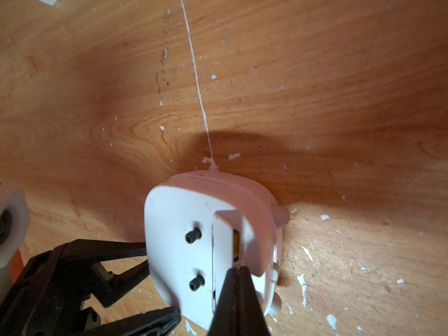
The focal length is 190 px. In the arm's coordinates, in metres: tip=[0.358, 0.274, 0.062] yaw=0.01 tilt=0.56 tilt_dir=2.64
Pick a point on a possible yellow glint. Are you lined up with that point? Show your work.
Possible yellow glint: pixel (237, 239)
Spot straight below the gripper: (272, 233)
Error right in the picture ~ -0.004 m
Error up in the picture ~ 0.018 m (as if seen from straight overhead; perspective puts the point's pixel below the landing spot)
Picture right, in the arm's axes = (cos(yaw), sin(yaw)) = (cos(0.01), sin(0.01)) = (1.000, 0.010)
Picture up, in the arm's axes = (-sin(yaw), cos(yaw)) = (-0.010, 1.000)
Move = error right * picture right + error up * picture up = -0.004 * (1.000, 0.010) + 0.018 * (-0.010, 1.000) = (-0.004, 0.018) m
New position = tip + move = (0.358, 0.274) + (-0.004, 0.018) = (0.354, 0.292) m
Distance to move = sqrt((-0.004)**2 + 0.018**2) = 0.018 m
Lined up (within 0.02 m)? 0.018 < 0.02, so yes
